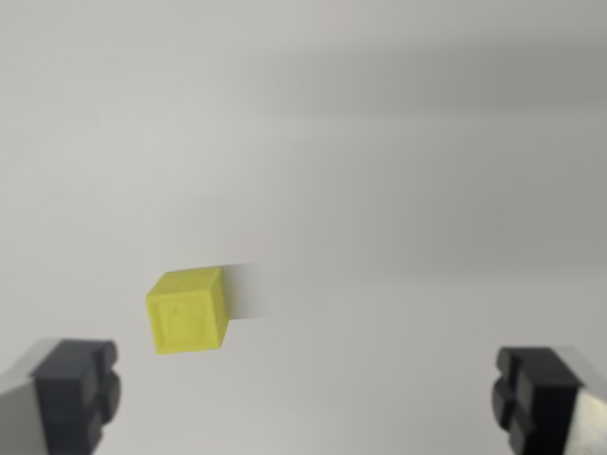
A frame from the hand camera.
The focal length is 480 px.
(1) pale grey table visible? Return a boolean.
Solution: True
(2) What distance is the spot at [450, 403] from the camera at? Measure in m. Number only.
Solution: 0.484
(3) Find the small bright yellow cube. Give the pixel, then the depth in m.
Solution: [189, 309], 0.404 metres
